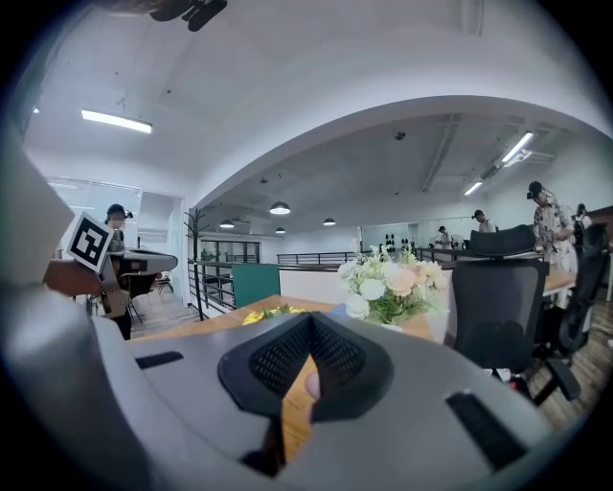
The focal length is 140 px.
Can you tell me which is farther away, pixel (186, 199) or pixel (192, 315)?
pixel (186, 199)
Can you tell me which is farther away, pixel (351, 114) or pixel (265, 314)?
pixel (351, 114)
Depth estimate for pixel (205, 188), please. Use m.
2.23
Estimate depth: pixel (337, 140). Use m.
2.53
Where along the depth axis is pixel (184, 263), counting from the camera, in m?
2.42
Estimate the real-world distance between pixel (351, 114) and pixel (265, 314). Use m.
1.39
